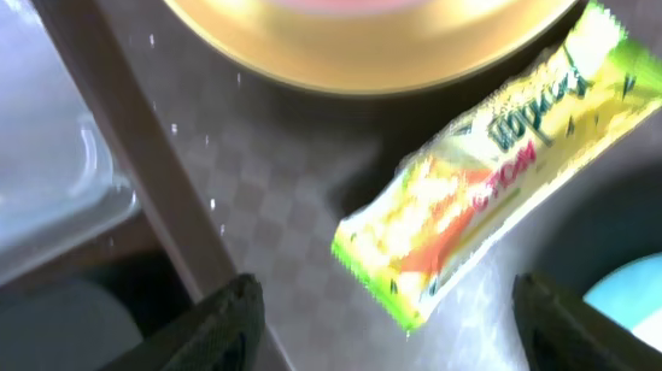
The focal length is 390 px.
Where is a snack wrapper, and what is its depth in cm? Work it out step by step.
Pixel: (507, 153)
Endpoints: (365, 285), (634, 42)
Apparent size = √((634 − 365)² + (285 − 42)²) = 363 px
Actual size ≈ 13.5 cm
Distance = focal length × actual size / apparent size = 390 × 13.5 / 363 = 14.5 cm
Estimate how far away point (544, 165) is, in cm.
14.0
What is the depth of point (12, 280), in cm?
18.1
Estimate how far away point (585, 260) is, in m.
0.159
